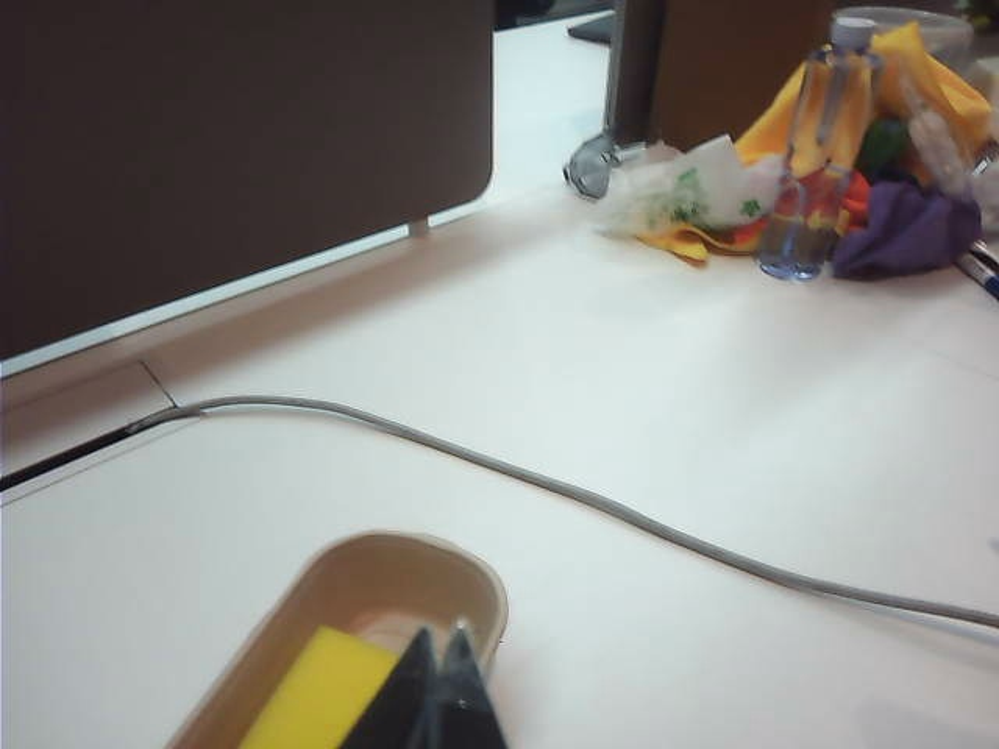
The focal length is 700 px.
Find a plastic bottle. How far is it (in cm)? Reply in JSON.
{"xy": [840, 69], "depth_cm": 58.6}
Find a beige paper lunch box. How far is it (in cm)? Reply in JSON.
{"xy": [376, 585], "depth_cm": 39.0}
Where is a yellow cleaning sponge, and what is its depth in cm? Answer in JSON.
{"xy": [337, 671], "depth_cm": 33.6}
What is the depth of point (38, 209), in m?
0.501
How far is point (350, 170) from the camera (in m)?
0.658
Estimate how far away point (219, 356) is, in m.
0.589
